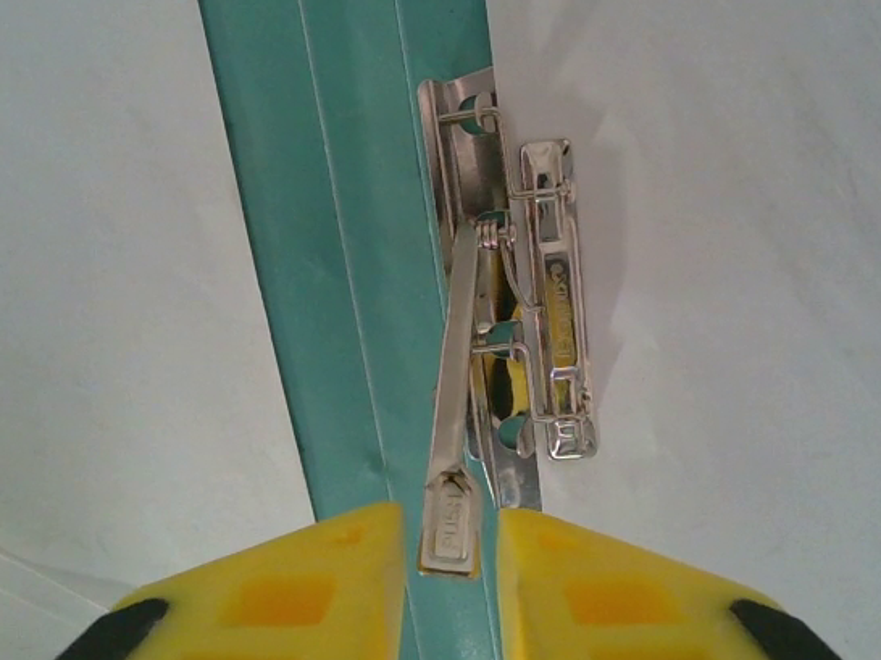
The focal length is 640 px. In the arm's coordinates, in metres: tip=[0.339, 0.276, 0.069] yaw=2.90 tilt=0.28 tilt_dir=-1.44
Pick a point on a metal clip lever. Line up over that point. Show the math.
Metal clip lever: pixel (463, 368)
Going straight down, the gripper lands at: (452, 537)
Error right in the image: about 0.000 m
Error up in the image: about 0.021 m
Image right, in the arm's axes = (cos(yaw), sin(yaw)) = (cos(2.90), sin(2.90)) = (-0.971, 0.239)
Image up, in the arm's axes = (-sin(yaw), cos(yaw)) = (-0.239, -0.971)
Move = error right * image right + error up * image up = 0.000 * (-0.971, 0.239) + 0.021 * (-0.239, -0.971) = (-0.005, -0.020) m
Goal = tip + move = (0.339, 0.276) + (-0.005, -0.020) = (0.334, 0.256) m
Distance to move = sqrt((-0.005)^2 + (-0.020)^2) = 0.021 m
Lined up to begin with (within 0.02 m)? 0.021 >= 0.02, so no
